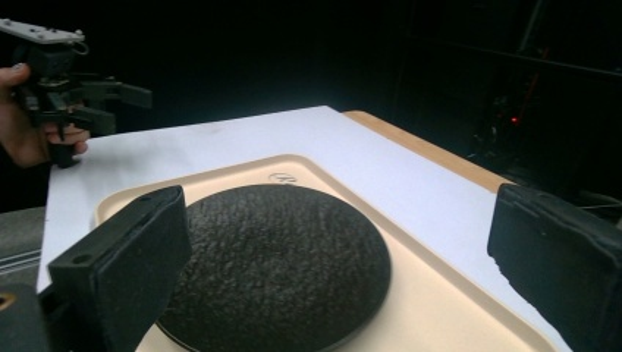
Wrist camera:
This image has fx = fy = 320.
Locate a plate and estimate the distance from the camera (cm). <275, 257>, 29.1 cm
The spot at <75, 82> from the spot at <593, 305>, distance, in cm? 49.5 cm
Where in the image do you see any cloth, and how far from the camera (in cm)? not in frame
